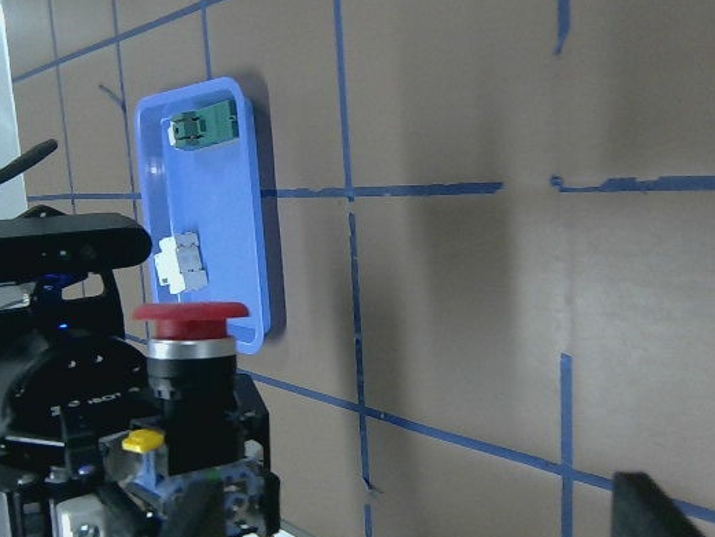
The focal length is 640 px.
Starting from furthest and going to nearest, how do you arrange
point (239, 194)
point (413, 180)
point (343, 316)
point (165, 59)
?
point (165, 59)
point (239, 194)
point (343, 316)
point (413, 180)

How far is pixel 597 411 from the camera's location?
508 mm

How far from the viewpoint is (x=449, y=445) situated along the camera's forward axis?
24.45 inches

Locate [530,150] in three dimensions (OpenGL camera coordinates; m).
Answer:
(0.140, 0.096, -0.515)

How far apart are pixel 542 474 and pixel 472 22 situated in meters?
0.391

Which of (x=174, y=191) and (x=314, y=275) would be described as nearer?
(x=314, y=275)

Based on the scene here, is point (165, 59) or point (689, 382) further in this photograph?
point (165, 59)

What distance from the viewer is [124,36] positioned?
947mm

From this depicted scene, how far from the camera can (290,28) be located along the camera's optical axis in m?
0.694

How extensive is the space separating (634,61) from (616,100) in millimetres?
29

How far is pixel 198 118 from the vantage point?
78.7cm

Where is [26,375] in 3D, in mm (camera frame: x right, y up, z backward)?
(-142, -46, -277)

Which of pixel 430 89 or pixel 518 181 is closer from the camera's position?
pixel 518 181

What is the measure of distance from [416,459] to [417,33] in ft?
1.365

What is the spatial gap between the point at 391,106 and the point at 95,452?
45.5 cm

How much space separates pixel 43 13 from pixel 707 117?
3.693ft

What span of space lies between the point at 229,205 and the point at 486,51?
0.410 metres

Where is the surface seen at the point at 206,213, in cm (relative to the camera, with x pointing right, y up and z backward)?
(-20.3, 7.4, -86.0)

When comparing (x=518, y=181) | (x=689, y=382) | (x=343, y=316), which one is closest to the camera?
(x=689, y=382)

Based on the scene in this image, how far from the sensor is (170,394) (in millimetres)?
230

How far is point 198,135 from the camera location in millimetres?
790

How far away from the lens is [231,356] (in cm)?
23.7

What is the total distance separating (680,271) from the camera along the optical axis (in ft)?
1.468
